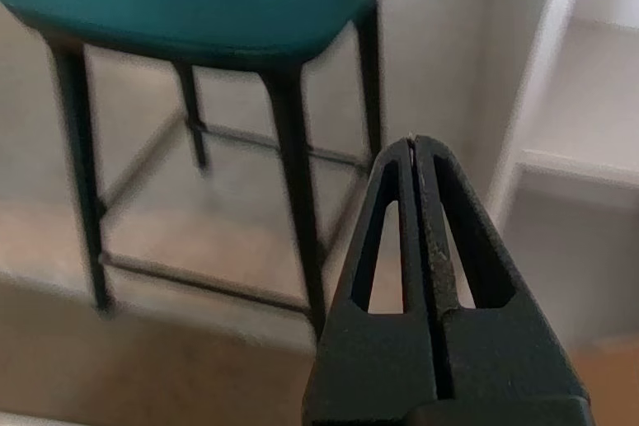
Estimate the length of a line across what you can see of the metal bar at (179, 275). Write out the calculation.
True size ≈ 33.3 cm
Opposite edges: (102, 257), (307, 307)
Size in the image = √((307 − 102)² + (307 − 257)²) = 211 px
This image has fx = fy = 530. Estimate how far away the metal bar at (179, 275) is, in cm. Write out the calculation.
Distance from the camera = focal length × true size ÷ size in the image = 530 × 33.3 ÷ 211 = 83.6 cm
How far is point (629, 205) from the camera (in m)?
0.98
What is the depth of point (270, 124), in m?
1.31
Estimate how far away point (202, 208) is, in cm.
108.7
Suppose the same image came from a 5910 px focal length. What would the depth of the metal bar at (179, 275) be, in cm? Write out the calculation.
Distance from the camera = focal length × true size ÷ size in the image = 5910 × 33.3 ÷ 211 = 932.7 cm
